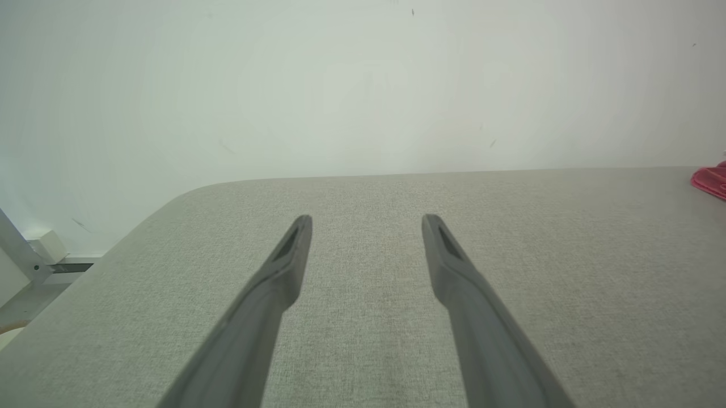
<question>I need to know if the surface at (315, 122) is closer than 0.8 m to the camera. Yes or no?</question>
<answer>yes</answer>
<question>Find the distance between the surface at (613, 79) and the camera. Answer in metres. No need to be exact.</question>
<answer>0.53 m</answer>
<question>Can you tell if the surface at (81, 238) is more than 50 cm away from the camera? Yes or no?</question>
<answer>yes</answer>
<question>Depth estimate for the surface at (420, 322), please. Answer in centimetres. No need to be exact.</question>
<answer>22 cm</answer>
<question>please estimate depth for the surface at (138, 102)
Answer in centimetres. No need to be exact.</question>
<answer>56 cm</answer>
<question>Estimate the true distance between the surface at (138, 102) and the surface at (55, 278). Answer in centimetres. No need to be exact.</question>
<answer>56 cm</answer>
